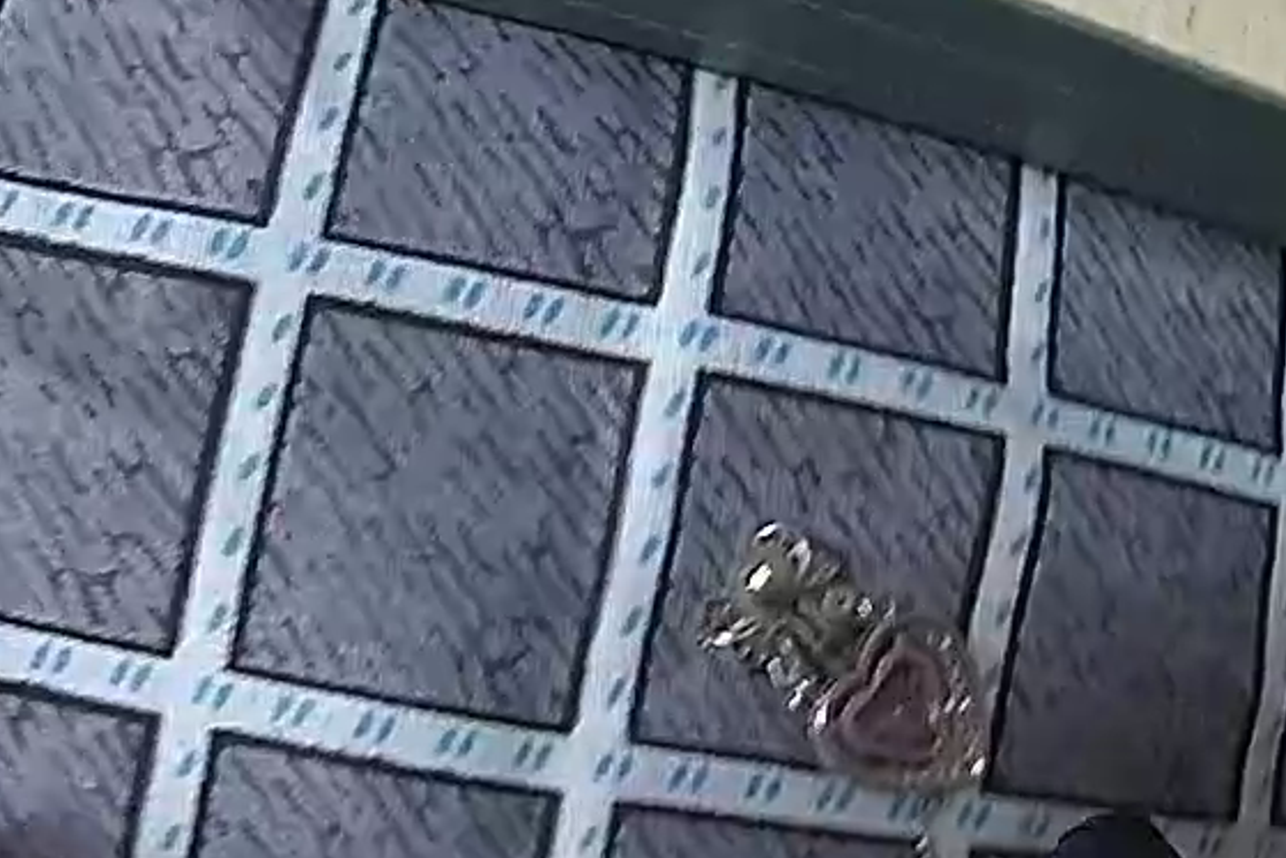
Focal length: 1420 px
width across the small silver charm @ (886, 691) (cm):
1.6
